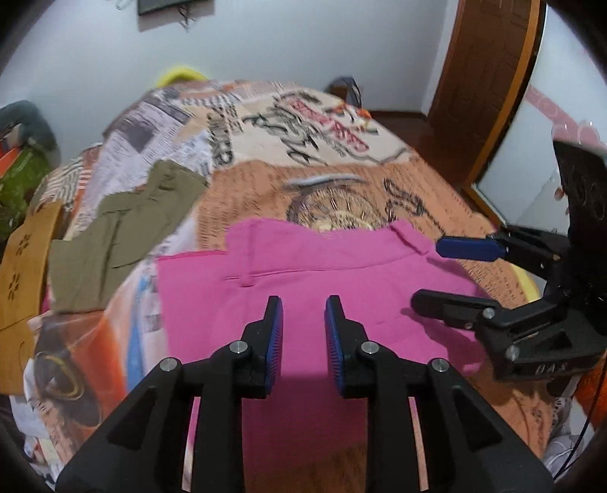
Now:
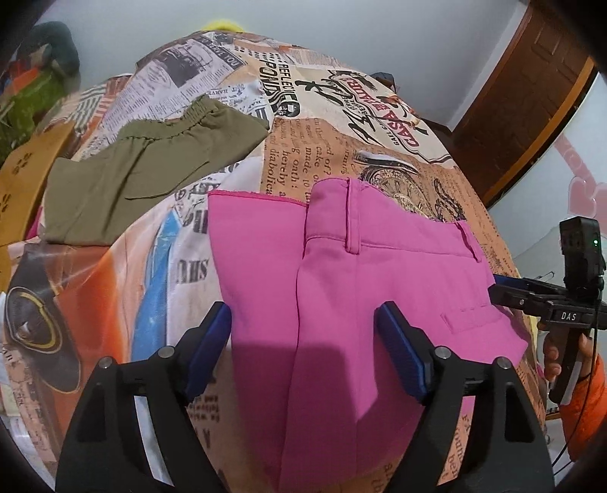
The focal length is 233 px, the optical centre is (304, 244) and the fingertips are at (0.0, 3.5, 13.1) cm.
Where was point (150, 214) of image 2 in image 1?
[129, 279]
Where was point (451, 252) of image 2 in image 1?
[375, 262]
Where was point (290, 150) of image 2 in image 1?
[218, 204]
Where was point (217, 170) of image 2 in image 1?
[172, 231]
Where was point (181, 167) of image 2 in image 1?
[148, 232]
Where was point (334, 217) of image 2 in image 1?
[232, 259]
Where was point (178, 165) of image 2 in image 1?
[146, 231]
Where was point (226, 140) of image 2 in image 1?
[179, 200]
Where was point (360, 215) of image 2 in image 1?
[252, 252]
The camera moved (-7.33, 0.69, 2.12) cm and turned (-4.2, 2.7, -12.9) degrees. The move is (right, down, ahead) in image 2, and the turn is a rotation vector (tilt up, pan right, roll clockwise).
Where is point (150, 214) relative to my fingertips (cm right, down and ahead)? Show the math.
Same point in image 1: (129, 279)
Lens distortion: too large to triangulate
Estimated depth ≈ 18.9 cm
Right of the camera ≈ -15.0 cm
Down from the camera ≈ -2.9 cm
From the fingertips = (right, down, depth) - fingertips = (-15.0, -2.9, 18.9) - (0.0, 3.5, 13.1) = (-15.0, -6.4, 5.8) cm
Between the fingers? no
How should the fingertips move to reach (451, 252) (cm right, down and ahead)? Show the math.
Same point in image 1: (375, 262)
Lens distortion: too large to triangulate
Estimated depth ≈ 17.4 cm
Right of the camera ≈ 12.7 cm
Down from the camera ≈ 0.7 cm
From the fingertips = (right, down, depth) - fingertips = (12.7, 0.7, 17.4) - (0.0, 3.5, 13.1) = (12.7, -2.8, 4.3) cm
Between the fingers? no
